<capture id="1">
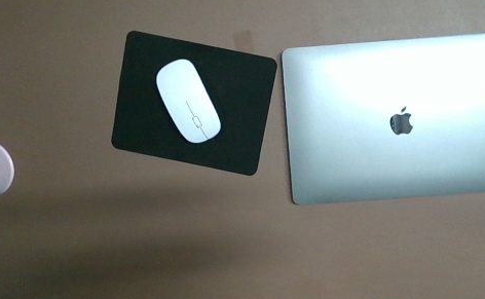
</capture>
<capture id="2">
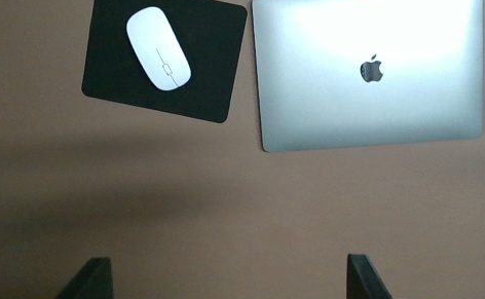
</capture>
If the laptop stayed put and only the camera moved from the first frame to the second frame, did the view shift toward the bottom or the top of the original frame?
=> the bottom
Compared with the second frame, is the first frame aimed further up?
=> yes
